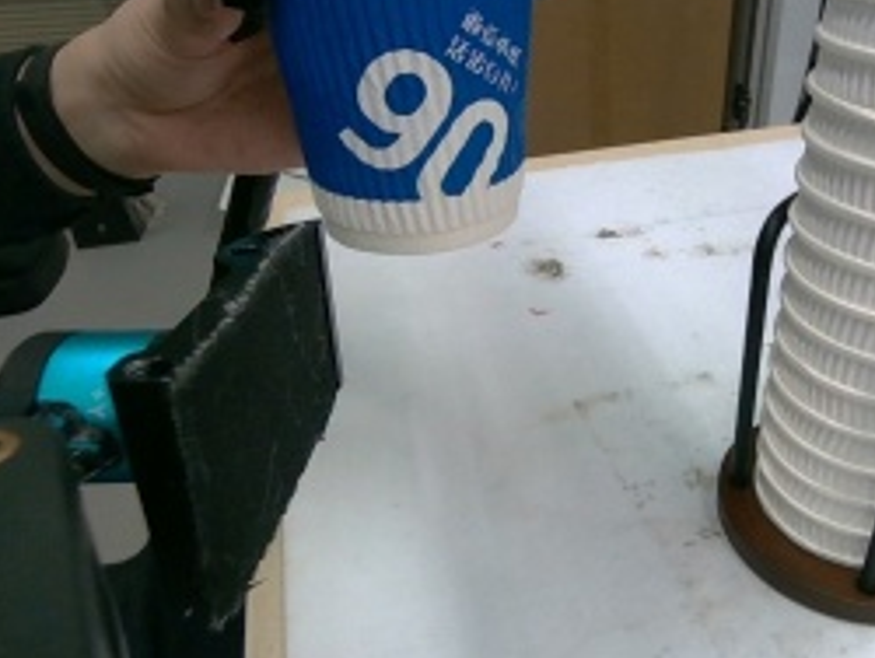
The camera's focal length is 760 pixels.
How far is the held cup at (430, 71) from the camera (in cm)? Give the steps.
True size ≈ 5.9 cm
Edges: (285, 71), (526, 71)
Apparent size = 526 - 285 = 241 px
Distance from the camera = focal length · true size / apparent size = 760 · 5.9 / 241 = 18.6 cm
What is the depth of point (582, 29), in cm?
194.7
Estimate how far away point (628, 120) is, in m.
2.133
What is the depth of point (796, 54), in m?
2.204
